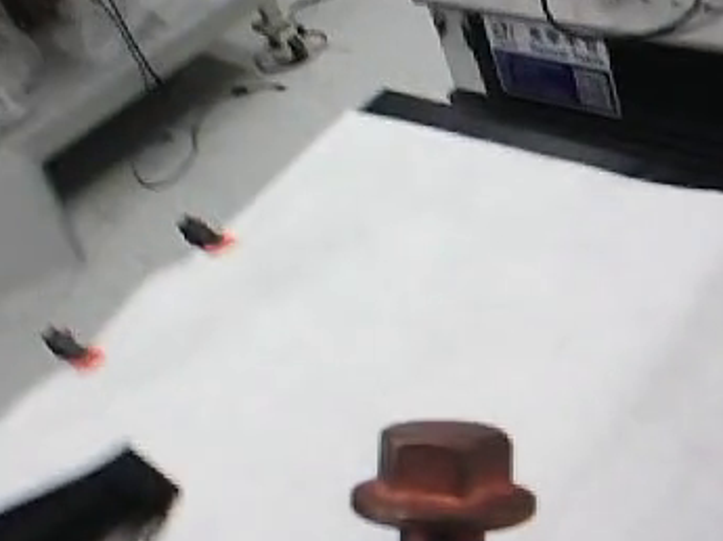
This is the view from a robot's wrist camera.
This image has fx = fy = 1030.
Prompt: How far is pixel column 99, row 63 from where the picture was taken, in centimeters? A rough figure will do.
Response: 269

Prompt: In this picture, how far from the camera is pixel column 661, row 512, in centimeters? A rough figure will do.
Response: 48

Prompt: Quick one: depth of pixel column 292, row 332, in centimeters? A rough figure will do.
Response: 69

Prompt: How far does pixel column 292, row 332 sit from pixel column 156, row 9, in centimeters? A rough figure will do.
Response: 216

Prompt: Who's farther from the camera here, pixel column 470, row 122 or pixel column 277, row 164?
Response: pixel column 277, row 164

